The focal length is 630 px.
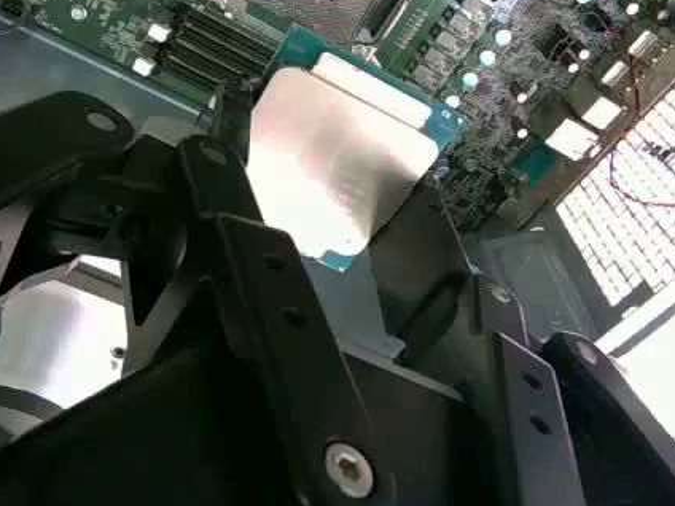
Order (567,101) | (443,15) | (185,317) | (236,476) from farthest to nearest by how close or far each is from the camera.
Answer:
(567,101) > (443,15) > (185,317) > (236,476)

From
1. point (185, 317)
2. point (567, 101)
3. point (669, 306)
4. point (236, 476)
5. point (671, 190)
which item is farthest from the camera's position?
point (567, 101)

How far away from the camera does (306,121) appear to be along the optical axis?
0.141m

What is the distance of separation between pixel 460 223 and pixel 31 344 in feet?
0.914

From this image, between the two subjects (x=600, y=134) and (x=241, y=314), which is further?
(x=600, y=134)

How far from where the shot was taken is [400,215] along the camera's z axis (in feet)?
0.499

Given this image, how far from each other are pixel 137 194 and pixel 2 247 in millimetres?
25

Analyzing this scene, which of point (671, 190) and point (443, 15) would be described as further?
point (443, 15)

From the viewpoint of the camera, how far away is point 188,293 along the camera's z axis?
0.298 ft

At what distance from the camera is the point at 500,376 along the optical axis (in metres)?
0.096

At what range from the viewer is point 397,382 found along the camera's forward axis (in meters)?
0.091

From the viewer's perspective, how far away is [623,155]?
1.049 feet

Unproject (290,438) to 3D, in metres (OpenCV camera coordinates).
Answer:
(-0.005, 0.019, 0.065)

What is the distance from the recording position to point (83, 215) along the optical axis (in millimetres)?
100

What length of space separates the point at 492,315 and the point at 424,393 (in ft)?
0.090

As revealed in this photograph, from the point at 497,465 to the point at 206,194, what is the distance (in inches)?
2.17

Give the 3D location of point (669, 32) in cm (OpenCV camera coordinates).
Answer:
(16.1, -10.8, 31.3)

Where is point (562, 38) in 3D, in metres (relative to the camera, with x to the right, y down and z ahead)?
(0.113, -0.108, 0.321)

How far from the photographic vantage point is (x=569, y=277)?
1.033 ft

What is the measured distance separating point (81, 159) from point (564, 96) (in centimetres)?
30.2

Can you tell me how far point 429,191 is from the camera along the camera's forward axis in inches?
5.86

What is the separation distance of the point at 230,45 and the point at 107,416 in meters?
0.279

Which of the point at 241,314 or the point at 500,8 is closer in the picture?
the point at 241,314
